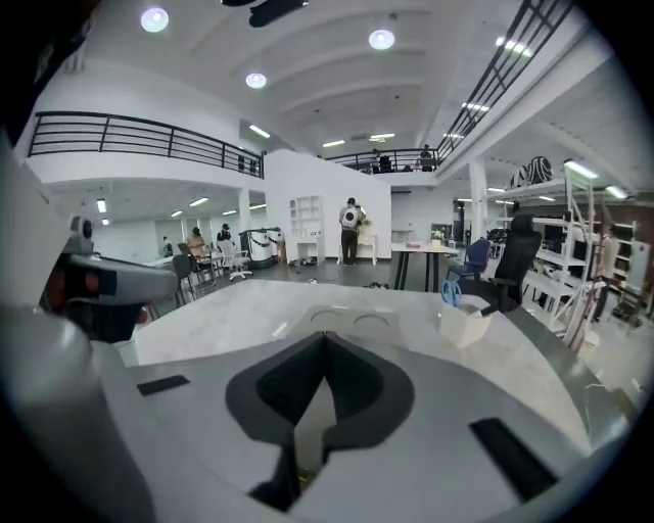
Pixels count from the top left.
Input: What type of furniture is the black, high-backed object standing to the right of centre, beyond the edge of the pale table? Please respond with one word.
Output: Chair
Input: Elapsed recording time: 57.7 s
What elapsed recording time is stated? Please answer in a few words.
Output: 57.7 seconds
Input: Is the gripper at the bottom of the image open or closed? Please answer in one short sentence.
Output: The gripper appears to be closed, with its tips meeting.
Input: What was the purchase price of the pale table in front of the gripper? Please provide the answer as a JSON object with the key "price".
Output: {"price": "cannot be determined from the photo"}
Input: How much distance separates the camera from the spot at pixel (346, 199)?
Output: 3.85m
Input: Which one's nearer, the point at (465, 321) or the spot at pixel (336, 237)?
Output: the point at (465, 321)
